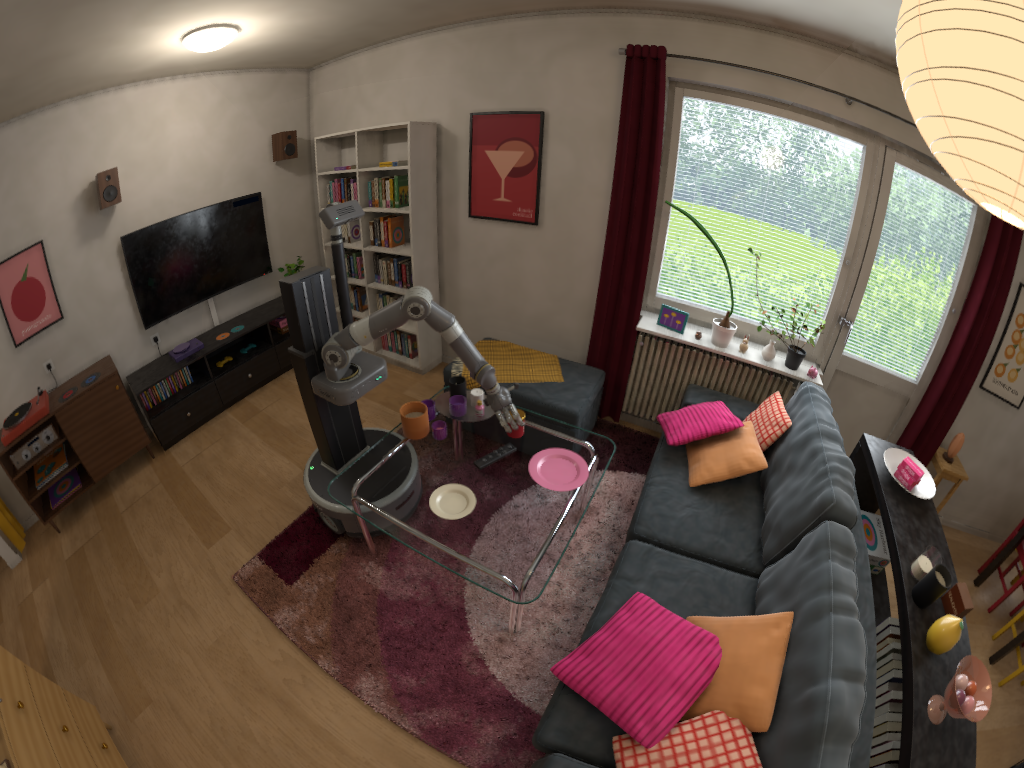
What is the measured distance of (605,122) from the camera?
1794 mm

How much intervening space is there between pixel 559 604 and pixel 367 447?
3.950ft

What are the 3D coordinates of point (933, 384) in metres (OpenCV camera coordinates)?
(2.443, 0.003, 1.370)

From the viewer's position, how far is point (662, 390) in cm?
230.6

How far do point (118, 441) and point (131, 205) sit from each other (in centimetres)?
159.9

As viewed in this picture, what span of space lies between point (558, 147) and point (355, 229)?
1720 mm

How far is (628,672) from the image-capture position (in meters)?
0.839

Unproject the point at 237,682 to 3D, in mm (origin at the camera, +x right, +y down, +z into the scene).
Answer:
(-1140, 1240, 1035)

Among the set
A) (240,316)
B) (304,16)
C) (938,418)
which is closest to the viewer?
(304,16)

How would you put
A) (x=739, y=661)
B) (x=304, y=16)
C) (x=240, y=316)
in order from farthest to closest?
1. (x=240, y=316)
2. (x=304, y=16)
3. (x=739, y=661)

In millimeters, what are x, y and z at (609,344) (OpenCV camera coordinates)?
(597, -242, 2380)

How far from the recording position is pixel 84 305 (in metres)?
1.511

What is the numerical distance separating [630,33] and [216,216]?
301.9 cm

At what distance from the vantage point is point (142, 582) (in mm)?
1262

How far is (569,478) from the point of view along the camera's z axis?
156.8 cm

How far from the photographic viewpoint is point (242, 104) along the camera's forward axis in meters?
2.047

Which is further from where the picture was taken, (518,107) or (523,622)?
(518,107)

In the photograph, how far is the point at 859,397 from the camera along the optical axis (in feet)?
5.958

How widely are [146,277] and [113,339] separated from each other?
1.678ft

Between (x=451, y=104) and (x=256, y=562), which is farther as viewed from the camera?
(x=451, y=104)

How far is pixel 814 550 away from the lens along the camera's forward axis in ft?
2.883

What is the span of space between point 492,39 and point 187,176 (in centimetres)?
232.6

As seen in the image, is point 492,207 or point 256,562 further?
point 492,207
